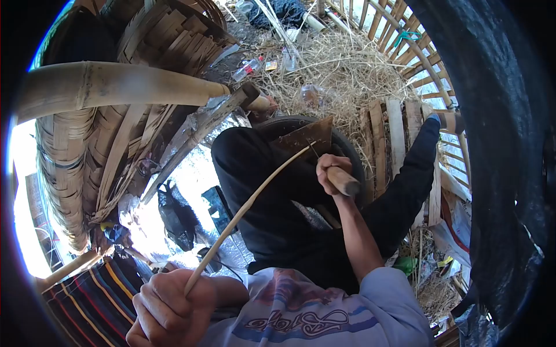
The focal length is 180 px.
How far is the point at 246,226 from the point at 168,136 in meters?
0.509

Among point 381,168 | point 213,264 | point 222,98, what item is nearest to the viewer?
point 222,98

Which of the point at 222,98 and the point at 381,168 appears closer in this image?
the point at 222,98

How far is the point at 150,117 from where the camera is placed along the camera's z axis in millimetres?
397

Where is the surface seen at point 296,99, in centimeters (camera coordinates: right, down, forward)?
(6.3, -38.4, 90.9)

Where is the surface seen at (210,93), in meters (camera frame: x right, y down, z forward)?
(-0.214, -0.224, 0.447)

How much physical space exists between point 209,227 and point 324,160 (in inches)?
19.25

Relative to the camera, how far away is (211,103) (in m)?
0.468

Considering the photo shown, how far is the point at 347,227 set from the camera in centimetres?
38.5

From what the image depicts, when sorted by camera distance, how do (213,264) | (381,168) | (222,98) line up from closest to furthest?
(222,98) < (213,264) < (381,168)

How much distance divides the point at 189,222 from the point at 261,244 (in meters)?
0.383

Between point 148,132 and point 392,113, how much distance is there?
3.036 feet

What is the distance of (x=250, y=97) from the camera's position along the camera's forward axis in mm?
490

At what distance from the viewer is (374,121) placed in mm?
705

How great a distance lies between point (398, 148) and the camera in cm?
63.9

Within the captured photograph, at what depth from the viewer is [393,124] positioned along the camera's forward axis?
2.084 ft

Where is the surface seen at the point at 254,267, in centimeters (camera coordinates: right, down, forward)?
(-7.7, 24.8, 40.2)

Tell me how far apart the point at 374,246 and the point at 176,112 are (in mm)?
799

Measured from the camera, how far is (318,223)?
53.2 cm

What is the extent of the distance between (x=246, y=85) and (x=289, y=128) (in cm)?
26.5

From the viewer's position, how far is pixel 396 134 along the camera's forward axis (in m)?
0.635

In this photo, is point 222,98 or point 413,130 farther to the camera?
point 413,130
